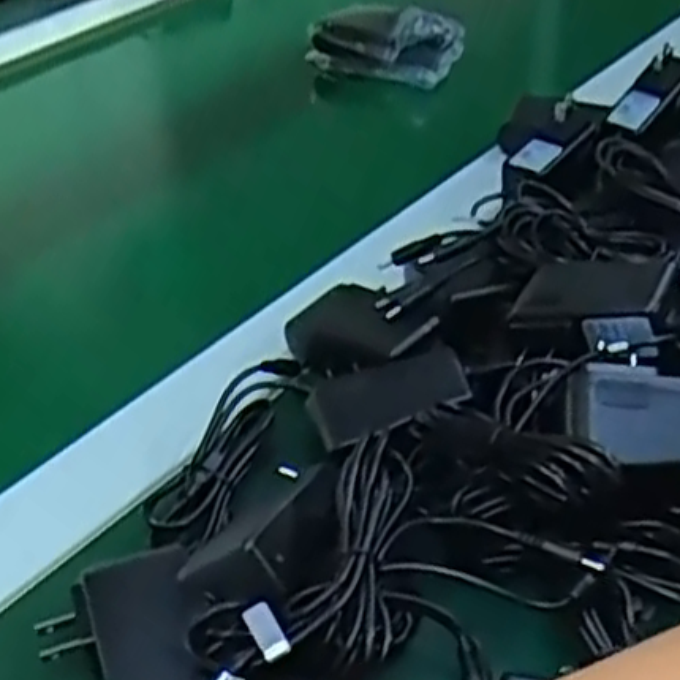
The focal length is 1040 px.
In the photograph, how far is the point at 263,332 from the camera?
0.536 meters

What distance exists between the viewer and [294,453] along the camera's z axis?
459 millimetres

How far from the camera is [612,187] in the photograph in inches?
21.46

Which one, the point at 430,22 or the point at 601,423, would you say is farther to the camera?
the point at 430,22

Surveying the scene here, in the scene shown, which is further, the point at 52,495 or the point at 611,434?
the point at 52,495

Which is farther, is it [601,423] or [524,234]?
[524,234]

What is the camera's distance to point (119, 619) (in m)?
0.369

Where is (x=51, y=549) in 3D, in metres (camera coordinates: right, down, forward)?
(-0.135, 0.098, 0.482)

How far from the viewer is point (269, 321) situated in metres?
0.540

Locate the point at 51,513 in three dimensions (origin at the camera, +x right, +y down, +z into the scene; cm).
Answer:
(-13.7, 8.2, 49.0)

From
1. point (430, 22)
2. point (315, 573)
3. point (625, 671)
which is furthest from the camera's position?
point (430, 22)

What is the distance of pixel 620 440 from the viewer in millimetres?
382

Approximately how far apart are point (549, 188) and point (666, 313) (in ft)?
0.481

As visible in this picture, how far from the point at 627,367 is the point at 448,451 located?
3.01 inches

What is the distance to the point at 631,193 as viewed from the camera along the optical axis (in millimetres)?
545

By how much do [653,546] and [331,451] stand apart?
0.138 metres

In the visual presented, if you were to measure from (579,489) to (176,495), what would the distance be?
16.4 cm

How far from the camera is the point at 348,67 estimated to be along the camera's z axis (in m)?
0.848

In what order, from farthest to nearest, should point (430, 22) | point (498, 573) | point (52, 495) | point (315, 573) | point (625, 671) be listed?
point (430, 22)
point (52, 495)
point (498, 573)
point (315, 573)
point (625, 671)

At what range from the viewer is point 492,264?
1.698 feet

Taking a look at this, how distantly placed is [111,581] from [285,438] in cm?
11.5

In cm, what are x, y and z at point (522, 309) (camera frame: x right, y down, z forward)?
(7.9, -1.3, 45.4)

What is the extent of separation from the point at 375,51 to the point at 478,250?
367 millimetres
